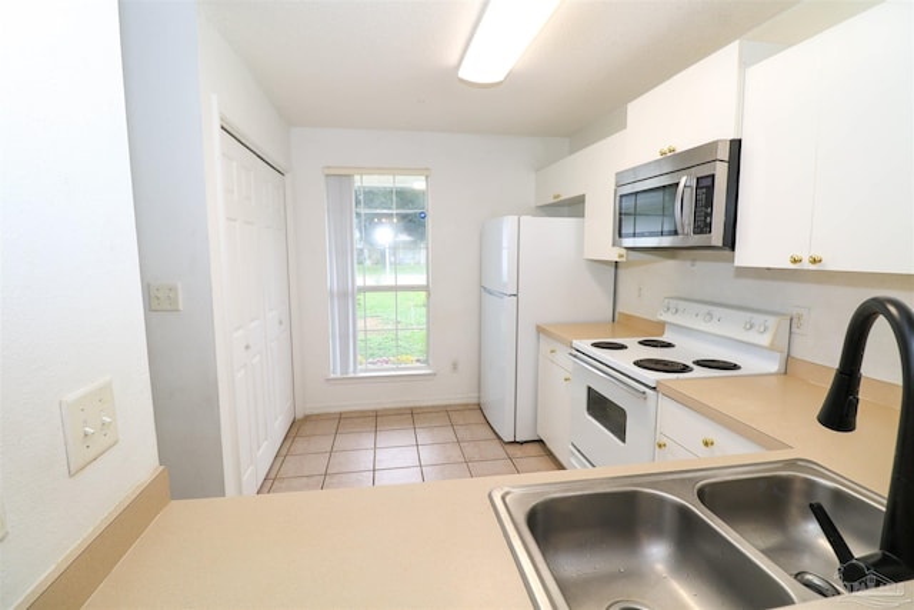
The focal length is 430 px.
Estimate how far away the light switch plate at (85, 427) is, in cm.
64.3
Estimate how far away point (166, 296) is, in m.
1.759
